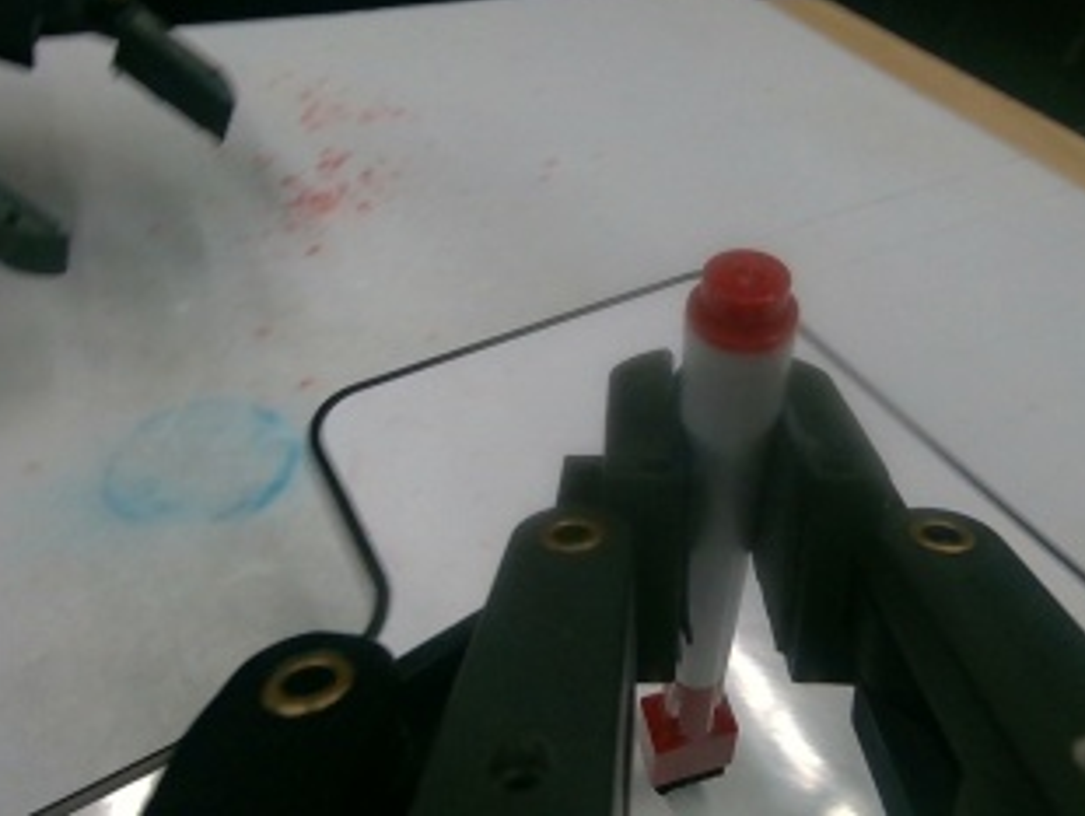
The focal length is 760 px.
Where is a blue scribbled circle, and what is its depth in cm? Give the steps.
Pixel: (204, 460)
Edge pixels: (110, 460), (299, 460)
Size in pixels = 299 − 110 = 189 px
True size ≈ 4.9 cm
Depth = focal length × true size ÷ size in pixels = 760 × 4.9 ÷ 189 = 19.7 cm
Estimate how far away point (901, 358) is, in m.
0.266
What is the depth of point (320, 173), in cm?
30.9
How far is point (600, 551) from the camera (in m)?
0.068
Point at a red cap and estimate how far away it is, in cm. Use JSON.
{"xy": [740, 302], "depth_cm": 7.7}
